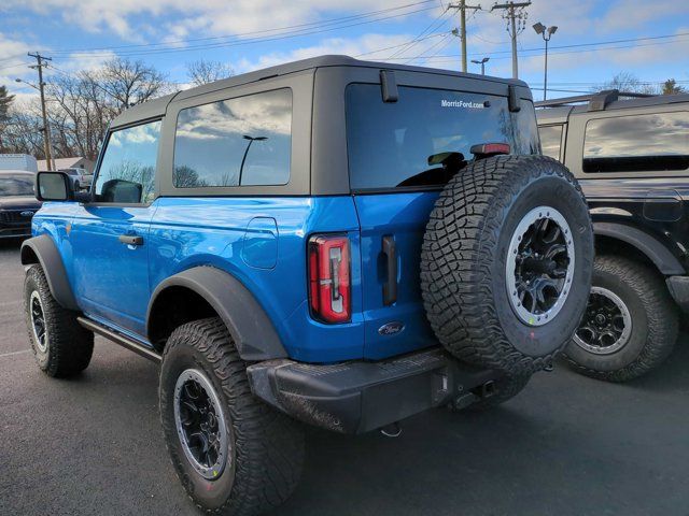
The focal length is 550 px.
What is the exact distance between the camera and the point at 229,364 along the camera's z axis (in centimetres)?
233

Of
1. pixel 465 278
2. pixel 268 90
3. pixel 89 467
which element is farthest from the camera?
pixel 89 467

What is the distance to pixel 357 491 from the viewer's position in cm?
277

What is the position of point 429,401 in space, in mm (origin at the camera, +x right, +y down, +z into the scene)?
(355, 604, 2289)

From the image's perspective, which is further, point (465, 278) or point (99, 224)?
point (99, 224)

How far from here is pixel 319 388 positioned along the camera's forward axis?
203 cm

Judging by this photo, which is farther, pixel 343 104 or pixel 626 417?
pixel 626 417

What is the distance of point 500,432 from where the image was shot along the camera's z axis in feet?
11.1

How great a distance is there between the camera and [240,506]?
2326 mm

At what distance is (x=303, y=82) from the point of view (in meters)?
2.27

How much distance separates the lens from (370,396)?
208cm

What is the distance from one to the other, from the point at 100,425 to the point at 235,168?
2.09 metres

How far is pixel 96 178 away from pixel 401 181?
2.49 meters

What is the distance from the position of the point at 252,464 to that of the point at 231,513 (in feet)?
0.99

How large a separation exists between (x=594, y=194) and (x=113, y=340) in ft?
11.7

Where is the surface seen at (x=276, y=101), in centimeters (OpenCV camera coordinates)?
(-30, -69, 239)

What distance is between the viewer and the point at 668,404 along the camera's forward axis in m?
3.73

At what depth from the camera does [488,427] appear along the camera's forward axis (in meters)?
3.45

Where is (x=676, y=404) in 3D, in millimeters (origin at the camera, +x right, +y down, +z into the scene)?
(2272, 1005, 3729)

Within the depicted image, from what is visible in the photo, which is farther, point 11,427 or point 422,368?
point 11,427

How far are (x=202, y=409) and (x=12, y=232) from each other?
37.2ft

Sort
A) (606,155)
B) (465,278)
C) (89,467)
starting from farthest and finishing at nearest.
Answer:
(606,155) → (89,467) → (465,278)

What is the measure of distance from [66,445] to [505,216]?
288cm
